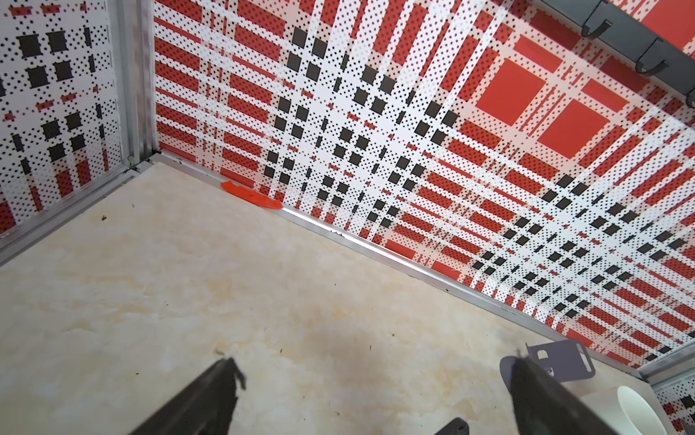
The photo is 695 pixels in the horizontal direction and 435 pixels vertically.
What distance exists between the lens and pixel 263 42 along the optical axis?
43.6 cm

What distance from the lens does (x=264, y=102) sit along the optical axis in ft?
1.62

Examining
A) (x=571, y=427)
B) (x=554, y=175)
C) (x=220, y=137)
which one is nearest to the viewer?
(x=571, y=427)

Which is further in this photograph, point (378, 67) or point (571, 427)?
point (378, 67)

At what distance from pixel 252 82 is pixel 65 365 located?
0.40m

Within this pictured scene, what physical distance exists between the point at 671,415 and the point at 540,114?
29.15 inches

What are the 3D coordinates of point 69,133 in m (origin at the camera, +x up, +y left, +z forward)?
(0.113, 0.391, 0.446)

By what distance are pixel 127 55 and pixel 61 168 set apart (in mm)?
180

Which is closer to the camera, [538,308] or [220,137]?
[220,137]

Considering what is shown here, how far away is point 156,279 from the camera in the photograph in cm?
39.9

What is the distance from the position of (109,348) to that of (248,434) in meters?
0.17

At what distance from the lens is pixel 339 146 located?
51.6 cm

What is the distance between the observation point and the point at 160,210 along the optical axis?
1.548 feet

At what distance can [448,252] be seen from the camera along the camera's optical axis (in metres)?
0.61

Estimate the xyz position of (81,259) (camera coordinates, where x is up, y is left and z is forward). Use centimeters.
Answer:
(-4.7, 32.2, 38.6)

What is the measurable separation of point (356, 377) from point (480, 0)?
48.9 centimetres

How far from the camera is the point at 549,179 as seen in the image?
18.33 inches

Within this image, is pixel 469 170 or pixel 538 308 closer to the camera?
pixel 469 170

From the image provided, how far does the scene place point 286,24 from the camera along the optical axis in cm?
41.4

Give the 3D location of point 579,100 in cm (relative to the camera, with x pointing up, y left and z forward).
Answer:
(15.9, -33.6, 38.4)

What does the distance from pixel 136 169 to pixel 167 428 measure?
0.58 m

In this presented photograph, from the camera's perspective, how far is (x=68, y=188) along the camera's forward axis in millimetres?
485

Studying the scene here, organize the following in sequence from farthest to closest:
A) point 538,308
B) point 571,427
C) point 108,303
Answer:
point 538,308 → point 108,303 → point 571,427
